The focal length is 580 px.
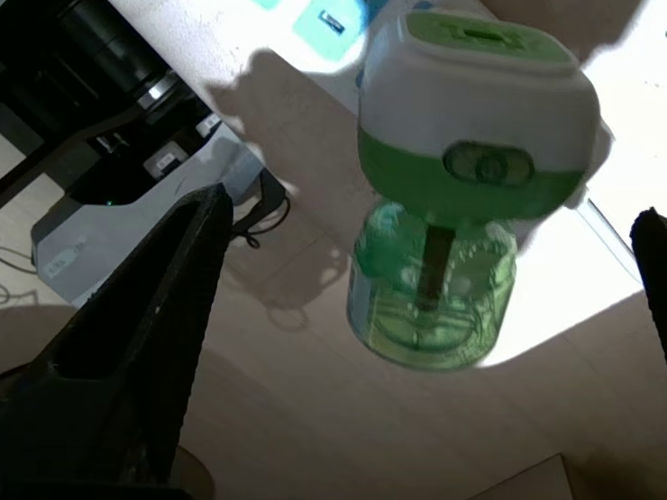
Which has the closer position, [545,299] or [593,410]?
[545,299]

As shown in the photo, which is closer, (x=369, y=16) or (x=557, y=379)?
(x=369, y=16)

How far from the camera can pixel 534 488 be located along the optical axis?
1.405m

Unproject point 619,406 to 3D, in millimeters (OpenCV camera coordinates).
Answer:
(670, 369, 1312)

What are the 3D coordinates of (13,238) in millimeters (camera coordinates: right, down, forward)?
(-645, -24, 1229)

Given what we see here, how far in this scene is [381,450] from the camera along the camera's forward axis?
149.0 cm

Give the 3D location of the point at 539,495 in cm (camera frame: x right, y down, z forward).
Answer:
(50.1, 59.8, 138.3)

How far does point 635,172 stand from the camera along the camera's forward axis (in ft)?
0.738

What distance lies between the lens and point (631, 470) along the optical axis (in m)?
1.413

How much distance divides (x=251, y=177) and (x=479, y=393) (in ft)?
2.638

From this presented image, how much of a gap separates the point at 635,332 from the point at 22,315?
134.9cm

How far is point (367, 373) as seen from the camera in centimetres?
136.0

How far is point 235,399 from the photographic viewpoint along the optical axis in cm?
145.3

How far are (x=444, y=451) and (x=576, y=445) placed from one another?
1.067 feet

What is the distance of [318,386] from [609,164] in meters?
1.239

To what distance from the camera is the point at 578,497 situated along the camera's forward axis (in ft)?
4.330

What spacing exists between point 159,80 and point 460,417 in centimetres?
101.6

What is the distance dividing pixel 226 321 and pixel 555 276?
1131mm

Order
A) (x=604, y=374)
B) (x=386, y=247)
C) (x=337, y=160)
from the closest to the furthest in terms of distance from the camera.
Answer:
(x=386, y=247) → (x=337, y=160) → (x=604, y=374)

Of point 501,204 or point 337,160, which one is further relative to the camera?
point 337,160

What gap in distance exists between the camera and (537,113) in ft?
0.363

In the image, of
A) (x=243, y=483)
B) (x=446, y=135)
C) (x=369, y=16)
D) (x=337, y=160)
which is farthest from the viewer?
(x=243, y=483)

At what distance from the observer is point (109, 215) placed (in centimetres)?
87.1
